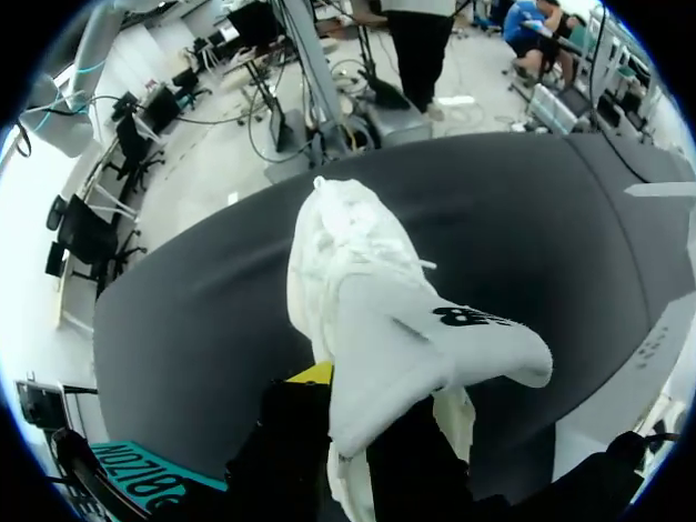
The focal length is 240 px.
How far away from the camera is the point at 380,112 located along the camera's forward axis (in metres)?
0.92

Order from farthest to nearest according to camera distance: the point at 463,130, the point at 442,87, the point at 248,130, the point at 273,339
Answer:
the point at 248,130 > the point at 442,87 > the point at 463,130 > the point at 273,339

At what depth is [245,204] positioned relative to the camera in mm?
298

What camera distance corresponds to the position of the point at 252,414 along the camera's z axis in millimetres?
198

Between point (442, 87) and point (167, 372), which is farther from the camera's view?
point (442, 87)

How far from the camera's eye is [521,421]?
0.447 feet

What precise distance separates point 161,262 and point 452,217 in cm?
44.3

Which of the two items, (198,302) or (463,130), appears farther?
(463,130)

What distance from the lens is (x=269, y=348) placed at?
22.0 centimetres

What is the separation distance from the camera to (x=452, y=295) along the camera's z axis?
19.7cm

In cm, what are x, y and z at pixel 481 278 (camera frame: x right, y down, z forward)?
(12.6, 1.5, 19.7)

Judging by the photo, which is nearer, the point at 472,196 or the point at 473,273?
the point at 473,273

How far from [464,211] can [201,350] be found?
0.35 meters

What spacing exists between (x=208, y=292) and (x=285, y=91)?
2.40 m

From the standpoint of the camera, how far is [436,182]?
242 mm

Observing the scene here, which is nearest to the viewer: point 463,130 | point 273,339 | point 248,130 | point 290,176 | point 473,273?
point 473,273

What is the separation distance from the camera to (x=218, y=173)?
5.130ft

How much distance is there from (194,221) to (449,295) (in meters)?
1.76

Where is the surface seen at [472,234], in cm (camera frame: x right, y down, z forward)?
(12.5, -2.7, 21.3)

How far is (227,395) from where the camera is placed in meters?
0.21

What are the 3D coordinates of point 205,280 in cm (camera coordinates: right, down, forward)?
(-18.9, 2.4, 27.0)

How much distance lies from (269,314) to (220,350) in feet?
0.27

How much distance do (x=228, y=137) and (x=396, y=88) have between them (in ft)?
5.45
